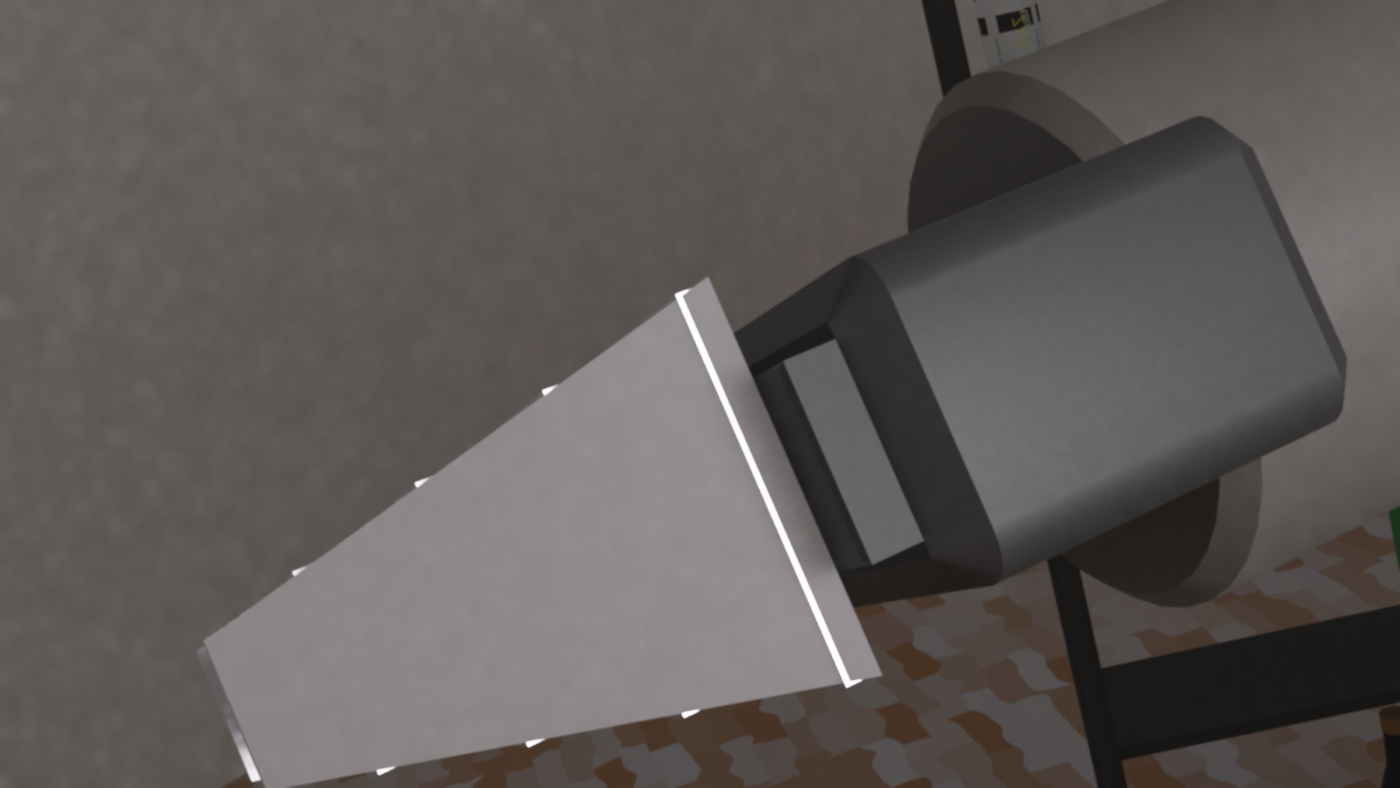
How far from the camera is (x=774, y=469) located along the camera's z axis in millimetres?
168

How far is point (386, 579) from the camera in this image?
17.7 cm

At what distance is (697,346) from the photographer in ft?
0.56

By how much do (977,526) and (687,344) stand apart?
0.03 meters

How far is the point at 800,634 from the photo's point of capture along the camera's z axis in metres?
0.17

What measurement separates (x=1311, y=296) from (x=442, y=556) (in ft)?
0.26

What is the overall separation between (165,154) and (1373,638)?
2.01 meters

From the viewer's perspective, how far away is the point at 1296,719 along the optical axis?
1.84 meters

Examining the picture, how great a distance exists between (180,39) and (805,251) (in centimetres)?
140.1

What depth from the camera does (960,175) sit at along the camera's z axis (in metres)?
0.23

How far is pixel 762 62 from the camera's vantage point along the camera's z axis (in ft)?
12.93

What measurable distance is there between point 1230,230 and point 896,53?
4.10 m

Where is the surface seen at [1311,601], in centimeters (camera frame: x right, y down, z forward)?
(88.0, 29.8, 283.8)

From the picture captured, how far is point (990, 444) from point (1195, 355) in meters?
0.02

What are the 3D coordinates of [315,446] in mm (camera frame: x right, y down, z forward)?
(-645, 88, 3310)

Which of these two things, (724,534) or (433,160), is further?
(433,160)

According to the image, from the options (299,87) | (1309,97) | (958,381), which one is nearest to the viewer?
(958,381)

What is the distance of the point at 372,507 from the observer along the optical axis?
3.38 metres

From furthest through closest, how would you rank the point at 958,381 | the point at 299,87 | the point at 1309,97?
the point at 299,87 → the point at 1309,97 → the point at 958,381

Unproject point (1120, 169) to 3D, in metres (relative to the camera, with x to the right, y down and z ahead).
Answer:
(0.036, -0.019, 0.170)

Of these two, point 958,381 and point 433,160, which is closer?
point 958,381

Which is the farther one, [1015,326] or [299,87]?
[299,87]

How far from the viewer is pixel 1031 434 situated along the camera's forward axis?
0.16 metres
